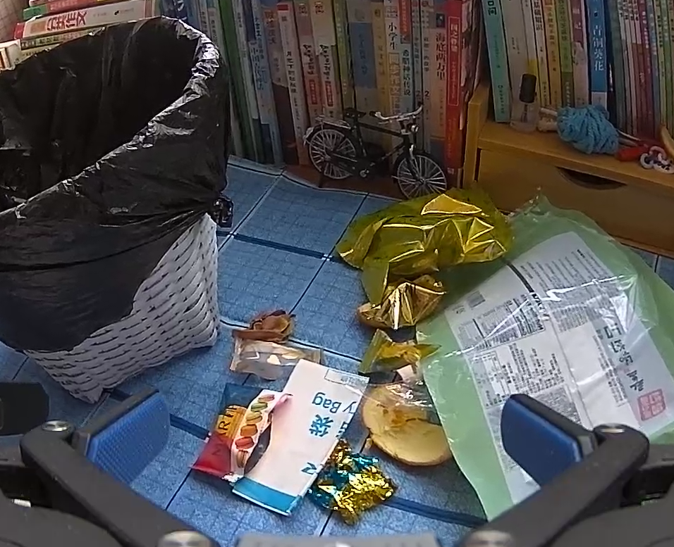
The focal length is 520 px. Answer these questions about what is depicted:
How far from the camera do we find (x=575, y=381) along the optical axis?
1.085ft

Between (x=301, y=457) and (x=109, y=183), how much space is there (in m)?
0.23

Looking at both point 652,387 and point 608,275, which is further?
point 608,275

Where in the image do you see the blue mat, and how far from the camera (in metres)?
[276,257], 0.520 metres

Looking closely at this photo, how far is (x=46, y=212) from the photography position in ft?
0.75

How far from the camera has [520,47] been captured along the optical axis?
468 millimetres

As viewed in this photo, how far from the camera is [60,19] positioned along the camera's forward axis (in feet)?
1.86

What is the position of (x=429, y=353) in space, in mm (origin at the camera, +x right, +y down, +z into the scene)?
(66, 57, 370)

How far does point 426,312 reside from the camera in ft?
1.43

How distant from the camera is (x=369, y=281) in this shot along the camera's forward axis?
0.46m

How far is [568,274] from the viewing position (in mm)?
378

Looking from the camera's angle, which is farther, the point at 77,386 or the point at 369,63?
the point at 369,63

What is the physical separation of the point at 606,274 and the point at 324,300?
0.24 m

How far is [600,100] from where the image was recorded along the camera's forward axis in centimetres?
46.9

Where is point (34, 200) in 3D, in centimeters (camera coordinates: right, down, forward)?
(-14.7, -3.5, 22.5)

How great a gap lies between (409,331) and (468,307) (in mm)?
57

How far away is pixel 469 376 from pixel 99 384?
0.953 feet

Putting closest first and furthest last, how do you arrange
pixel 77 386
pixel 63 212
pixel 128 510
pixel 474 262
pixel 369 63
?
pixel 128 510
pixel 63 212
pixel 77 386
pixel 474 262
pixel 369 63
